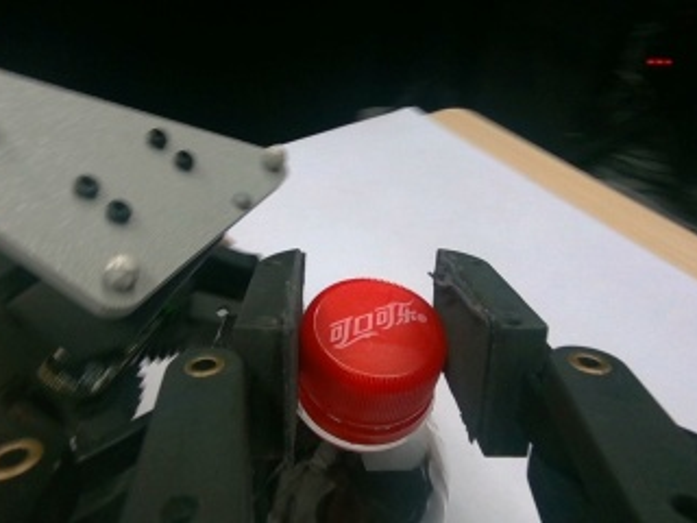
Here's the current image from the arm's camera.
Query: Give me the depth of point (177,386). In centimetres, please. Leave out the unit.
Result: 6.2
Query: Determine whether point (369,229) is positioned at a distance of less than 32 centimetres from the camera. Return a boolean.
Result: False
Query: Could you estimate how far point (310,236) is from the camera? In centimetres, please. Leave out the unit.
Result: 43.3
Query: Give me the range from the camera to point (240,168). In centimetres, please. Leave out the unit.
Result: 10.8
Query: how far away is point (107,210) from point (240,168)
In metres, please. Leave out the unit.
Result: 0.033
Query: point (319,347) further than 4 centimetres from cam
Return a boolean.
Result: True
